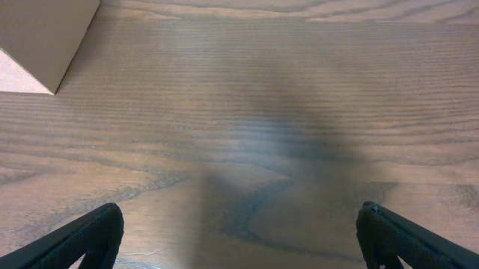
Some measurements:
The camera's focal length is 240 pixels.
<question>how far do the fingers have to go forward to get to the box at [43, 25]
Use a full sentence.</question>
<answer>Looking down the gripper's axis, the fingertips are behind the box at [43, 25] by 14.9 cm.</answer>
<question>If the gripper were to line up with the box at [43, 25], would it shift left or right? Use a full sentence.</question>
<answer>With the gripper as reference, the box at [43, 25] sits to the left.</answer>
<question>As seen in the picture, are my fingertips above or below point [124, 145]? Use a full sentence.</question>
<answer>In the picture, the fingertips are below point [124, 145].</answer>
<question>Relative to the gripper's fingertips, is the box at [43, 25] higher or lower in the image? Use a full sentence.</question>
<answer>In the image, the box at [43, 25] appears higher than the gripper's fingertips.</answer>
